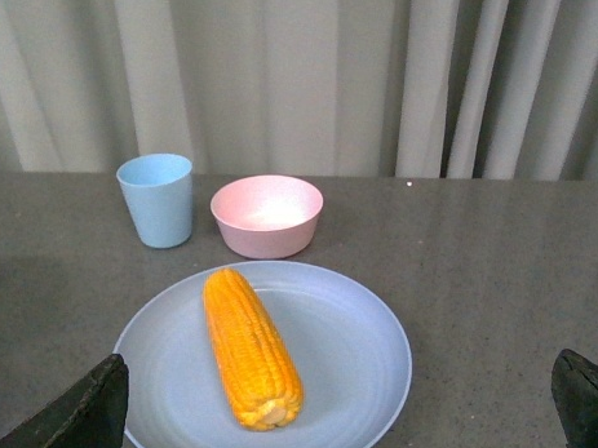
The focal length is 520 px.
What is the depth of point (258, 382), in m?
0.343
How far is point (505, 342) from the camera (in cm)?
43.9
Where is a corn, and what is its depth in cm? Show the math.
Position in the image: (252, 345)
Endpoints: (215, 361), (281, 336)
Size in pixels = √((281 − 215)² + (361 − 336)²) = 71 px
Physical size ≈ 5.0 cm
Depth = focal length × physical size / size in pixels = 520 × 5.0 / 71 = 36.6 cm
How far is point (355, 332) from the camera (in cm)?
43.4
